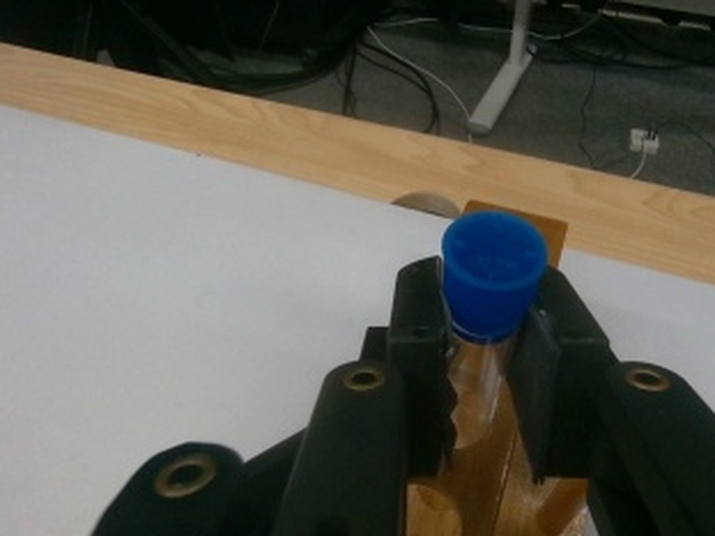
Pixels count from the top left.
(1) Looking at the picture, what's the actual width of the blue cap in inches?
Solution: My estimate is 0.6 inches.
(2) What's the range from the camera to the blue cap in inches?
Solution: It's about 3.3 inches away.
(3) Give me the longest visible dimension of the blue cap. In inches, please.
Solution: 0.9 inches.
